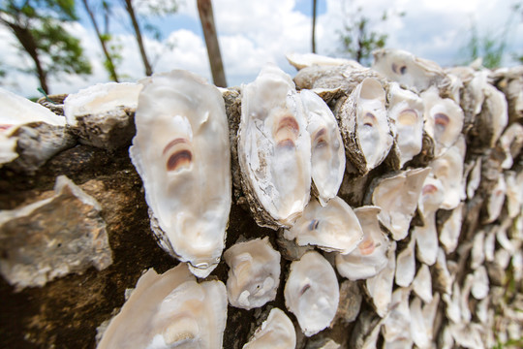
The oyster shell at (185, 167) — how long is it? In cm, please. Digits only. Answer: 14.8
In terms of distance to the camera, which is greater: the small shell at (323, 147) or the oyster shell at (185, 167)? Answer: small shell
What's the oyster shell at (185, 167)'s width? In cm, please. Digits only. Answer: 6.6
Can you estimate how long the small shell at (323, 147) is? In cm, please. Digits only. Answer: 9.3
